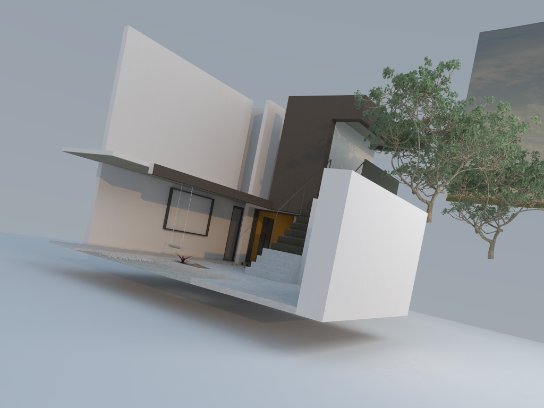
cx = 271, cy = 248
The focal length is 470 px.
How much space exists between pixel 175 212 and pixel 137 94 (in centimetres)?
361

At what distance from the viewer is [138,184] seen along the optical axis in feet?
43.6

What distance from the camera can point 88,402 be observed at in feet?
13.5

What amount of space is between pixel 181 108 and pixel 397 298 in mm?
8629

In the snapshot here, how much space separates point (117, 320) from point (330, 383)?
3.54m

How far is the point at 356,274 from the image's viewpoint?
7.90 meters

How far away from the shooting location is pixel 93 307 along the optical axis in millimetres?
8087

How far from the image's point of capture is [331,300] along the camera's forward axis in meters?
7.29

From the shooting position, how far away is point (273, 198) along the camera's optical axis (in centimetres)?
1536

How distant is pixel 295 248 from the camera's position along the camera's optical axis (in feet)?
40.8

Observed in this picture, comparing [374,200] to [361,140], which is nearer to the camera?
[374,200]

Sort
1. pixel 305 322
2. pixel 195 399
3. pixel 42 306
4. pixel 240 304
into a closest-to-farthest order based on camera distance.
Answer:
pixel 195 399
pixel 42 306
pixel 305 322
pixel 240 304

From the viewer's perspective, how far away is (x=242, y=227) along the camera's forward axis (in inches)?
643

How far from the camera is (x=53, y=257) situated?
45.6 ft

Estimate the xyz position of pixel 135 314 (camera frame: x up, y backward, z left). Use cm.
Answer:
(-115, -818, 239)

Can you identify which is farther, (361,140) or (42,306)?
(361,140)

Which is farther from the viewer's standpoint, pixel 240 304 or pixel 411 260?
pixel 240 304

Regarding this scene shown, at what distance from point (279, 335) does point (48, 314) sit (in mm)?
3963

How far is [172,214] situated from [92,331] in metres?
8.34

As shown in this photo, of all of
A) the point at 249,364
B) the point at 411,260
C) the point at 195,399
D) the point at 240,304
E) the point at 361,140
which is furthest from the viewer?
the point at 361,140

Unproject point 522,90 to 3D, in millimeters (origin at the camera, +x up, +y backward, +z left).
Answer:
(7564, -22489, -12010)

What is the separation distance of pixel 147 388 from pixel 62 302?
158 inches

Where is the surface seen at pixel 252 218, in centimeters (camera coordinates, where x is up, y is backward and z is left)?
(105, -1655, 68)
